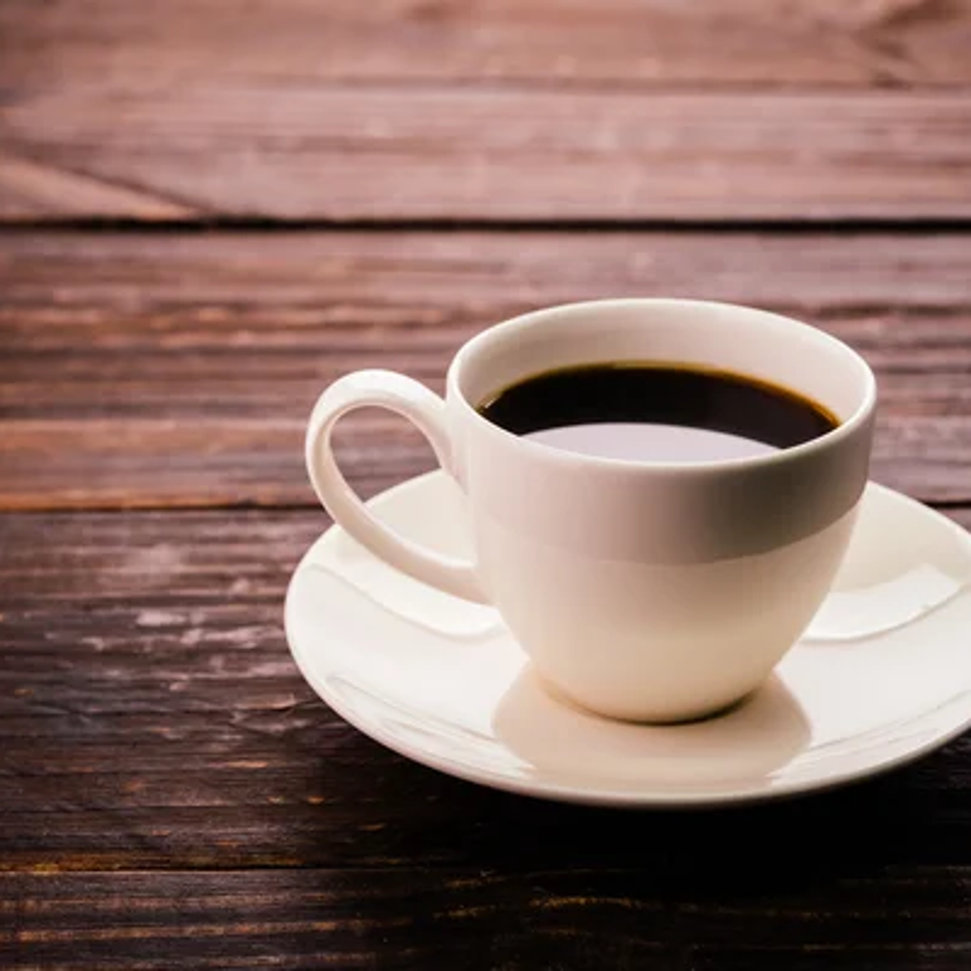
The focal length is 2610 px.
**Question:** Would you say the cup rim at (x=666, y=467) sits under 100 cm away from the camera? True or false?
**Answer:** true

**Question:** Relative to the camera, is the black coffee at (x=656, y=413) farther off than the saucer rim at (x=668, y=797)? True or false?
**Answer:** true

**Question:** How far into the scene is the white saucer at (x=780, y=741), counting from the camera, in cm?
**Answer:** 51.4 cm

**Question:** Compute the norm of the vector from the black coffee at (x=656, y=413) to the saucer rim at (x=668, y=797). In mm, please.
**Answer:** 111 mm

